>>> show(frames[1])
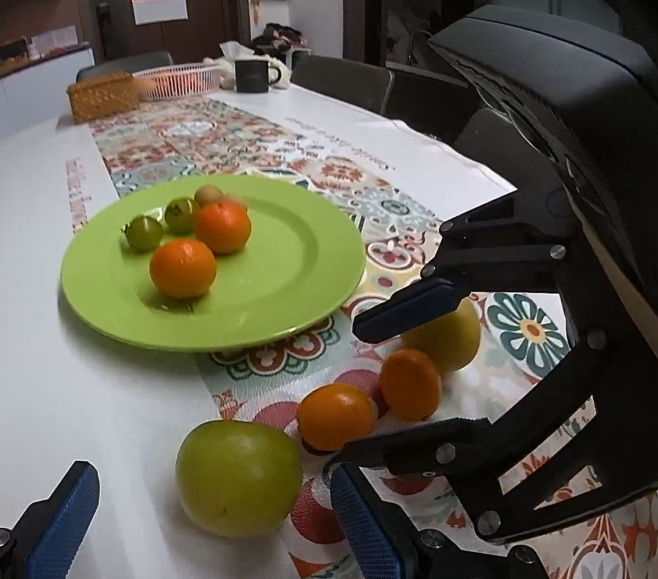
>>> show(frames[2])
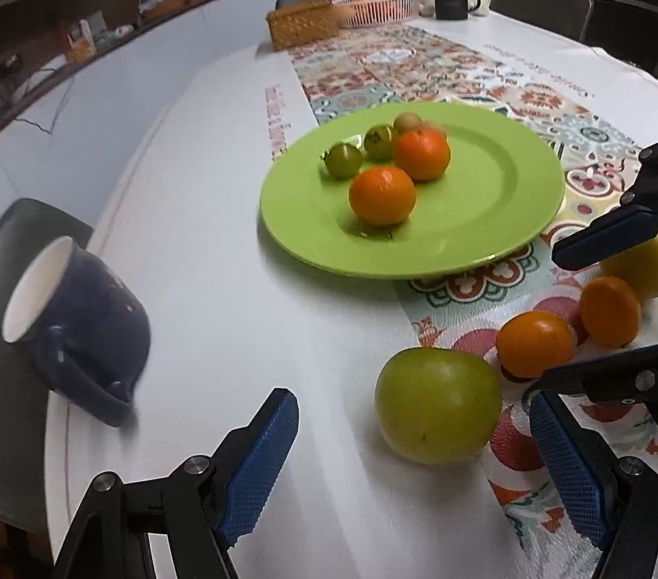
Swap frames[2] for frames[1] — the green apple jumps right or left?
Left.
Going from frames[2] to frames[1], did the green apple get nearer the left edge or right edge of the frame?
Left edge.
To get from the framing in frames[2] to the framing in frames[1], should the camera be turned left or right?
Right.
